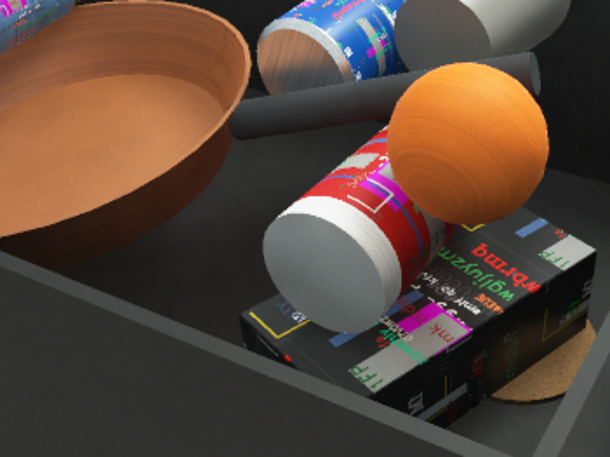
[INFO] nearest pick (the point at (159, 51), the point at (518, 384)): The point at (518, 384).
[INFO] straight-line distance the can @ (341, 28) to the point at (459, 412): 0.22 meters.
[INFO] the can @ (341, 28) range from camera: 0.46 meters.
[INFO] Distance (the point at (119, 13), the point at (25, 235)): 0.23 meters.
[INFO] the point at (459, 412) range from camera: 0.42 meters.
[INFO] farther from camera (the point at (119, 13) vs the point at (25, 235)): The point at (119, 13).
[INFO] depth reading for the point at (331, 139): 0.67 meters.
